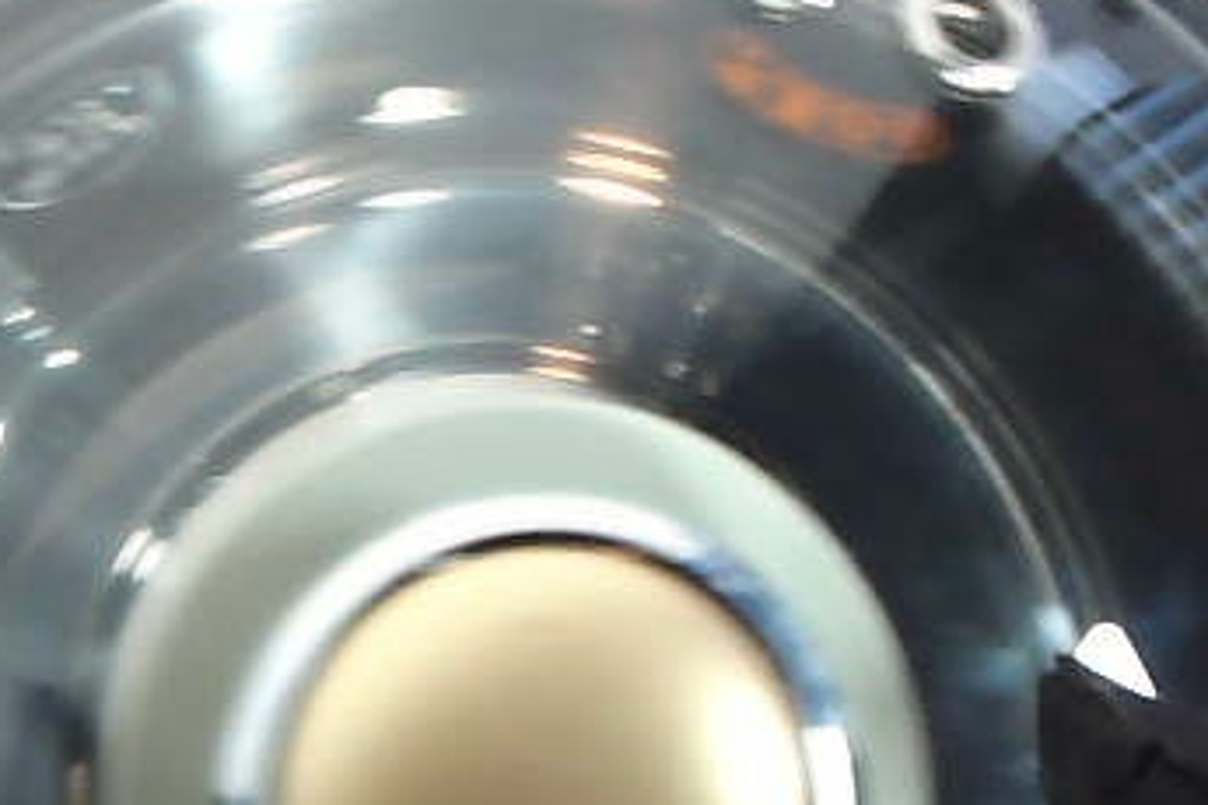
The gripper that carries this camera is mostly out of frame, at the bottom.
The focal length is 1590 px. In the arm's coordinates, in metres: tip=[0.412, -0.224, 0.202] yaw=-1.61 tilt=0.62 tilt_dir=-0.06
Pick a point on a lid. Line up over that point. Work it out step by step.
Lid: at (379, 222)
Where the gripper would land: (522, 779)
Offset right in the image: about -0.017 m
Offset up in the image: about 0.077 m
Image right, in the arm's axes = (cos(yaw), sin(yaw)) = (cos(-1.61), sin(-1.61)) = (-0.039, -0.999)
Image up, in the arm's axes = (-sin(yaw), cos(yaw)) = (0.999, -0.039)
Move = offset right * image right + offset up * image up = -0.017 * (-0.039, -0.999) + 0.077 * (0.999, -0.039) = (0.078, 0.014) m
Target = tip + move = (0.412, -0.224) + (0.078, 0.014) = (0.490, -0.210) m
Distance to move = sqrt(0.078^2 + 0.014^2) = 0.079 m
Lined up before the move (within 0.02 m)? 0.079 >= 0.02, so no
